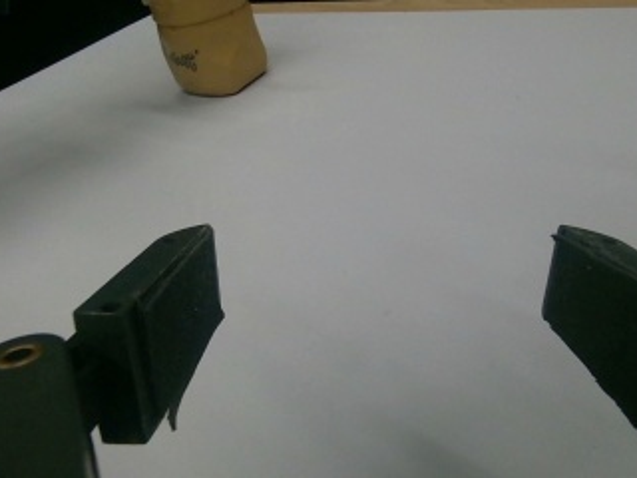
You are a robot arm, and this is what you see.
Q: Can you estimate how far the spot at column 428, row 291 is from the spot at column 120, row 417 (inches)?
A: ~4.9 inches
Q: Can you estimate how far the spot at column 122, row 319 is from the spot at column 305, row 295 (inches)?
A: ~4.8 inches
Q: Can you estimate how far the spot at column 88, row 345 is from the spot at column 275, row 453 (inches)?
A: ~3.6 inches
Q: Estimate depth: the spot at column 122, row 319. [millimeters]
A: ~66 millimeters
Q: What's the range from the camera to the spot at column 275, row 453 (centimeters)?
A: ~14.0 centimeters
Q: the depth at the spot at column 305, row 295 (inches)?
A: ~7.3 inches
